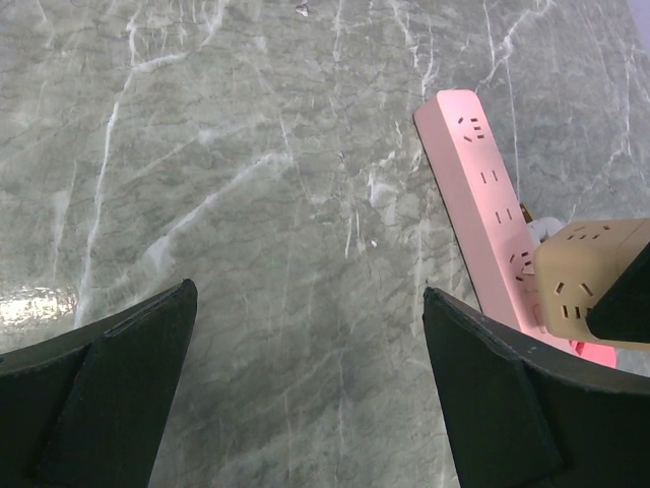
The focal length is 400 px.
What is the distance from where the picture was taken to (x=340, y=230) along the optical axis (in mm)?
229

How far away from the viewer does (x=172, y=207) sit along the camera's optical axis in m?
0.18

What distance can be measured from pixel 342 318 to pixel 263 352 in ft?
0.16

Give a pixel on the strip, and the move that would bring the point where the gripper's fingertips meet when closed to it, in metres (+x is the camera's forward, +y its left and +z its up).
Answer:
(486,208), offset (0.108, -0.112, 0.042)

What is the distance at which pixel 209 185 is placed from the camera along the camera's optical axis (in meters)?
0.20

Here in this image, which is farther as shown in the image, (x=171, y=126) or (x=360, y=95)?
(x=360, y=95)

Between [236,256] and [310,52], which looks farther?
[310,52]

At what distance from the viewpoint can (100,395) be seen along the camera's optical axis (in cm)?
8.8

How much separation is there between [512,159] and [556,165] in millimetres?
67

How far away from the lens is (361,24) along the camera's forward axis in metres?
0.28

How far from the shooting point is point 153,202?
181 mm

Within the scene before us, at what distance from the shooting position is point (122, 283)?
16.7 cm

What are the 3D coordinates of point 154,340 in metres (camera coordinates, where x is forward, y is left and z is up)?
(0.115, 0.049, -0.027)

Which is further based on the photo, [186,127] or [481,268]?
[481,268]

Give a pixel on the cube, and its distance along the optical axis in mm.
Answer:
(589, 281), 201 mm

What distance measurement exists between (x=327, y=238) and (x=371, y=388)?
0.09m

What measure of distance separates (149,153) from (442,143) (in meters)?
0.18

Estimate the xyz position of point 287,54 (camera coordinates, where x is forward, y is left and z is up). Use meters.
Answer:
(0.242, 0.022, 0.117)

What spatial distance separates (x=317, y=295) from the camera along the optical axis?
8.32 inches
